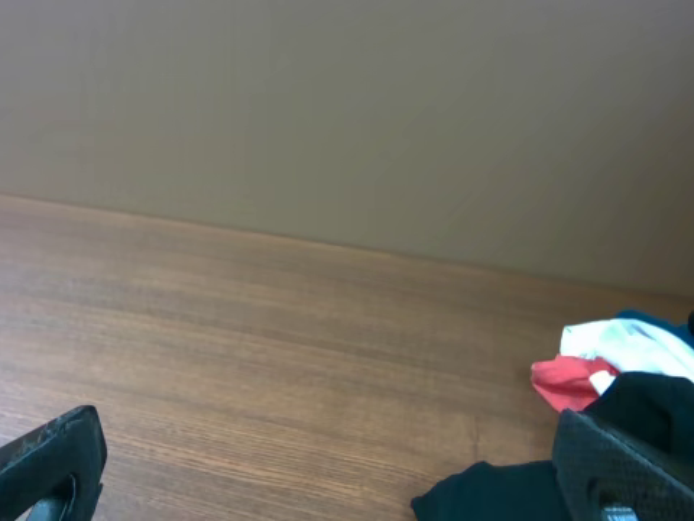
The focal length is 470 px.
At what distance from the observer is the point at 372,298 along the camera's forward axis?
52.0 centimetres

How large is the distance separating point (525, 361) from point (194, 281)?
1.147 ft

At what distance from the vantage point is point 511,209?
1.906 feet

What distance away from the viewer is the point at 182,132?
59.2 cm

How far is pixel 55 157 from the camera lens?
2.075ft

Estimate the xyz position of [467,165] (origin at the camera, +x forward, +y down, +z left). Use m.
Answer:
(0.564, -0.114, -0.145)

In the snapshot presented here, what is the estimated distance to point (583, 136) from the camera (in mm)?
532

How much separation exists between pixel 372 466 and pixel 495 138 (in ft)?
1.292

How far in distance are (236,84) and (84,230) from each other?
10.58 inches

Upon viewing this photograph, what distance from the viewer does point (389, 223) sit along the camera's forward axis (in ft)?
2.002

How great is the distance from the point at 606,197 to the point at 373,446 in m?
0.422

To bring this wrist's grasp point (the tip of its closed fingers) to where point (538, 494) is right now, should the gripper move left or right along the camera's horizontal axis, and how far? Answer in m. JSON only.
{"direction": "right", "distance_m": 0.120}

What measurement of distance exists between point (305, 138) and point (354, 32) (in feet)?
0.433

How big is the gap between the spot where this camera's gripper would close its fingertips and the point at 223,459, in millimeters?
249

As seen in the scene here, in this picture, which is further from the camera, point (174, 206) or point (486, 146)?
point (174, 206)

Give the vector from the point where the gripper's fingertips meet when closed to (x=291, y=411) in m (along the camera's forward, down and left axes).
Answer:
(0.260, 0.080, 0.040)

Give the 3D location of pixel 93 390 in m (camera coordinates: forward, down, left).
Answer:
(0.350, 0.098, 0.192)

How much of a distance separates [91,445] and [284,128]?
0.524m

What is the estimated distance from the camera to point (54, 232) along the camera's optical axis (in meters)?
0.582

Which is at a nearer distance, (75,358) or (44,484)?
(44,484)

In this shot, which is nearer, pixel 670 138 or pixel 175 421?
pixel 175 421

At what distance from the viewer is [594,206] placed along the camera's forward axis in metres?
0.566

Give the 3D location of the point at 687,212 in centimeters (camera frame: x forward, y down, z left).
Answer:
(55.4, -5.7, -40.2)

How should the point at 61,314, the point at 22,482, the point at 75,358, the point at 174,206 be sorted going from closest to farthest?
the point at 22,482 → the point at 75,358 → the point at 61,314 → the point at 174,206

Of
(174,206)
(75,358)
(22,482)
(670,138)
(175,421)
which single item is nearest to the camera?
(22,482)

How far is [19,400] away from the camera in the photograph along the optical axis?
33.3cm

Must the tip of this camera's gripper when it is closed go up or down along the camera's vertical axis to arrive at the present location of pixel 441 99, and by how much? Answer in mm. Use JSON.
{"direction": "up", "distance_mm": 218}
